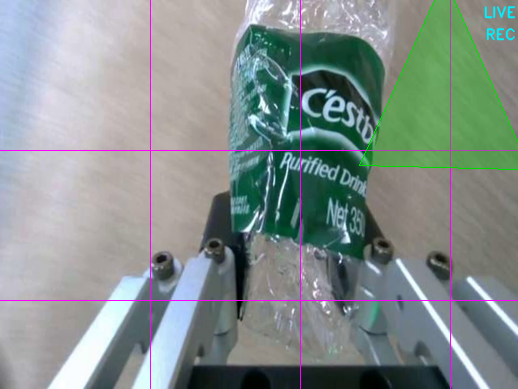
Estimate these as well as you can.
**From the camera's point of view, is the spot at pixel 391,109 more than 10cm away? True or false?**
true

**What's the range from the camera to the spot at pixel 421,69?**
approximately 17.3cm

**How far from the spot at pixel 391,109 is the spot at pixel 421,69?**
approximately 2.6cm

